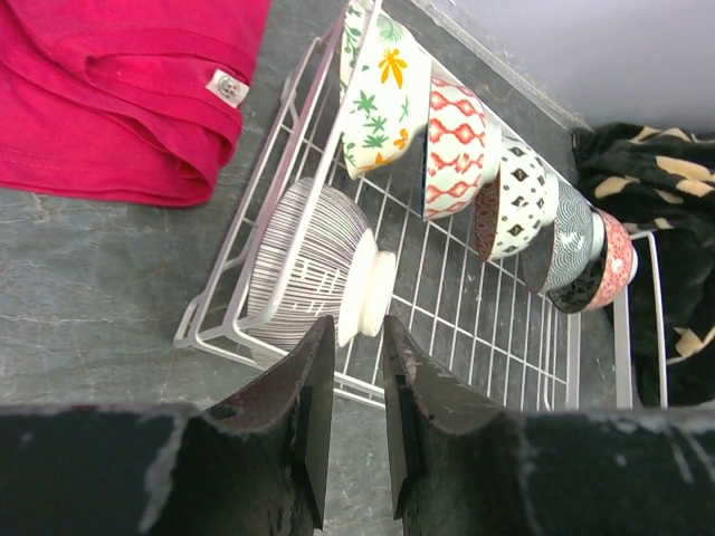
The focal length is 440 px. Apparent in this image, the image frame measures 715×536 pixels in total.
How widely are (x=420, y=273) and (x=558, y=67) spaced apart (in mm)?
417

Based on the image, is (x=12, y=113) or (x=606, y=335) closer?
(x=12, y=113)

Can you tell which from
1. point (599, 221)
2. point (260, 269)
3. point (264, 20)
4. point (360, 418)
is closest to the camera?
point (260, 269)

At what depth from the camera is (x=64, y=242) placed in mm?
258

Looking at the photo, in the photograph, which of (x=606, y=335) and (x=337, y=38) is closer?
(x=337, y=38)

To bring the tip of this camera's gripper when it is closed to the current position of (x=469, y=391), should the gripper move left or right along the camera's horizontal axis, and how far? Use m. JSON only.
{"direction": "right", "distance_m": 0.023}

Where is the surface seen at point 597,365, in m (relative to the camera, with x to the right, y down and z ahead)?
(0.332, 0.141, 0.617)

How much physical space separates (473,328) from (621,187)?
0.357 m

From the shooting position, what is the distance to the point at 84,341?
0.830 feet

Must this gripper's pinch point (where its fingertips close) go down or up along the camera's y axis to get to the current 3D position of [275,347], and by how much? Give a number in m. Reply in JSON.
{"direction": "down", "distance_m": 0.019}

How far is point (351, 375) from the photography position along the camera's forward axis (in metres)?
0.361

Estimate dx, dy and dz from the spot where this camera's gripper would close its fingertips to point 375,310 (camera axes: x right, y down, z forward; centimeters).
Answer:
(0.8, 0.4, 7.8)

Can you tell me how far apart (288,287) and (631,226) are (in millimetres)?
573

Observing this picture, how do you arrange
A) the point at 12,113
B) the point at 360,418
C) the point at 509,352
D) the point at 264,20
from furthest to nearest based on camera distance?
the point at 509,352 → the point at 264,20 → the point at 360,418 → the point at 12,113

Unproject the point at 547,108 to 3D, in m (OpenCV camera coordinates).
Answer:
(0.294, -0.254, 0.695)

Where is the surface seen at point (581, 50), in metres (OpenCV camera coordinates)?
(0.298, -0.298, 0.593)

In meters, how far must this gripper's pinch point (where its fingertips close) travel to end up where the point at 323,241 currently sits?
0.072

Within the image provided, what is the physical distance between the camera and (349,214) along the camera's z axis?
23.6 cm

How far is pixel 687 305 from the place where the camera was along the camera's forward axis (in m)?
0.568

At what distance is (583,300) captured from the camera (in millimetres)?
429

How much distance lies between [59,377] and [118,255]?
7.9 centimetres

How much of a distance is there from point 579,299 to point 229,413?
434 millimetres

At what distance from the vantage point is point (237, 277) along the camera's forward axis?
1.045 ft

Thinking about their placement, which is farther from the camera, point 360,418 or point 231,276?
point 360,418

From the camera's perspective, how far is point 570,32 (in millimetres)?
568

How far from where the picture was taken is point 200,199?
11.64 inches

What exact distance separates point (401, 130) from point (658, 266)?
478 millimetres
